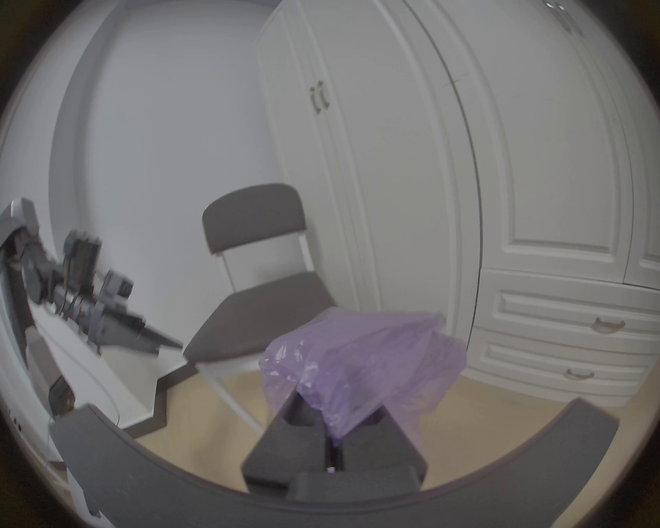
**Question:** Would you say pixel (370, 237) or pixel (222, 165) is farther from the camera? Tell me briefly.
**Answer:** For pixel (370, 237) versus pixel (222, 165), the deeper object is pixel (222, 165).

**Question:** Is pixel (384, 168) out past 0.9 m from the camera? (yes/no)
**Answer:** No

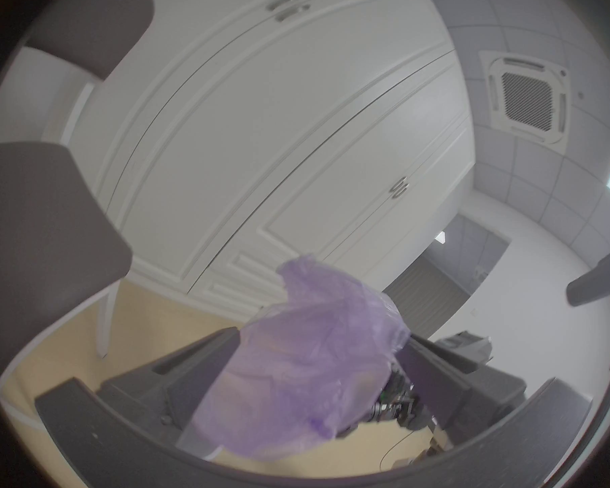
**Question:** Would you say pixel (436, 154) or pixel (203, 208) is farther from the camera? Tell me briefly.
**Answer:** For pixel (436, 154) versus pixel (203, 208), the deeper object is pixel (436, 154).

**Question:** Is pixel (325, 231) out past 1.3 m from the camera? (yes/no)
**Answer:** No

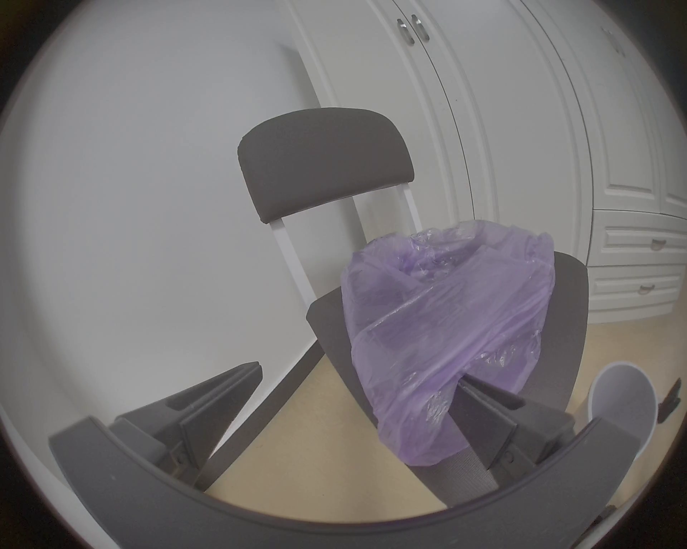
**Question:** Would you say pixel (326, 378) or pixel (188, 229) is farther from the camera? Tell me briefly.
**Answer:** For pixel (326, 378) versus pixel (188, 229), the deeper object is pixel (326, 378).

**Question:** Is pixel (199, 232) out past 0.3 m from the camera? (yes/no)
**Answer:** Yes

